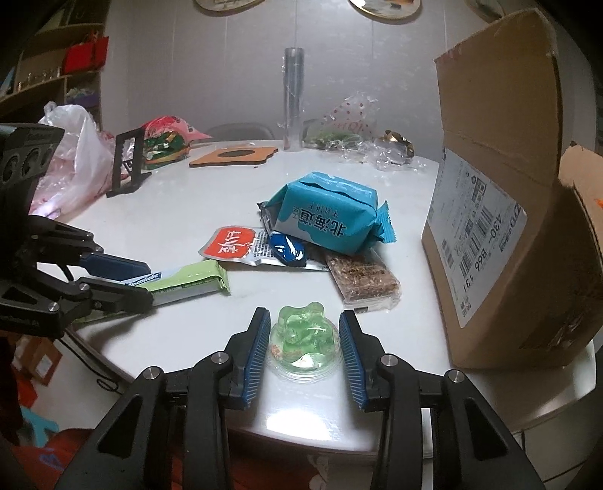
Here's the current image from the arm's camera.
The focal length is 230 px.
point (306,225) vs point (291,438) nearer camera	point (291,438)
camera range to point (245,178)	37cm
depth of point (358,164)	48cm
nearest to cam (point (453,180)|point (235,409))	point (235,409)
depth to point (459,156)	13cm
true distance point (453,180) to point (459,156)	2cm
